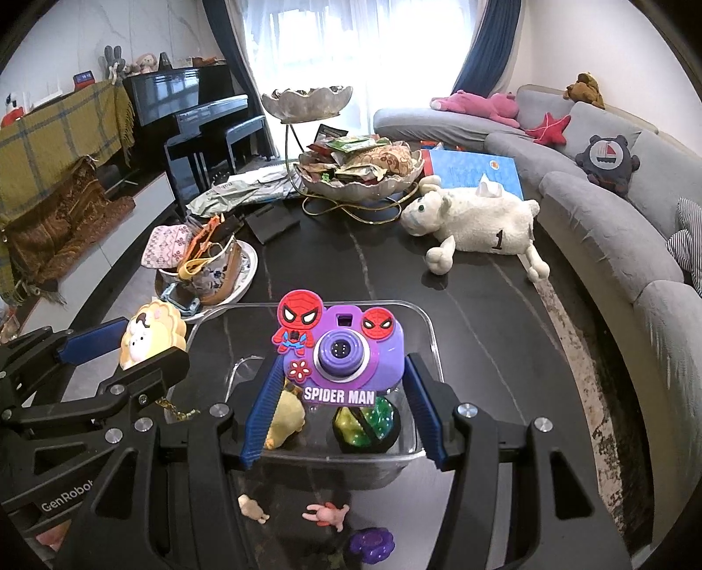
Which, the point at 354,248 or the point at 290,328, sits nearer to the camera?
the point at 290,328

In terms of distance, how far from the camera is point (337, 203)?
53.8 cm

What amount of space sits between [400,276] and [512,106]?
2.313 m

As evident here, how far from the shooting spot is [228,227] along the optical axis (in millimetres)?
416

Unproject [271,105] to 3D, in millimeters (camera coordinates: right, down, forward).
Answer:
(-140, -350, 424)

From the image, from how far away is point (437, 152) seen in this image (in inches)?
21.49

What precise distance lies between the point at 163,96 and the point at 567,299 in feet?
8.809

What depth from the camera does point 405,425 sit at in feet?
0.836

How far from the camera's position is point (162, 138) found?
1180 millimetres

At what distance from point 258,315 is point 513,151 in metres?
1.514

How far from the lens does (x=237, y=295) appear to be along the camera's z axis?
0.387 m

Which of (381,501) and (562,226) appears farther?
(562,226)

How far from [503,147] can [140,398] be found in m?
1.733

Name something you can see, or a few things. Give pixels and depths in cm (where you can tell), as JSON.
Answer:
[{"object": "green-and-black ball", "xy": [367, 423], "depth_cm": 20.5}, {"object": "yellow plush keychain", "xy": [288, 423], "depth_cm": 22.5}, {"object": "tray", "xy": [421, 316], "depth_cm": 24.4}, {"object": "purple flower toy", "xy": [373, 544]}]

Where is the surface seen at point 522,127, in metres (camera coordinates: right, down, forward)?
(1.464, -1.290, 1.553)

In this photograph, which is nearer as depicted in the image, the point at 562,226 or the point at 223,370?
the point at 223,370

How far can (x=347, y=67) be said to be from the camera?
1.870 m

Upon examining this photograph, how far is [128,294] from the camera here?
43.01 inches
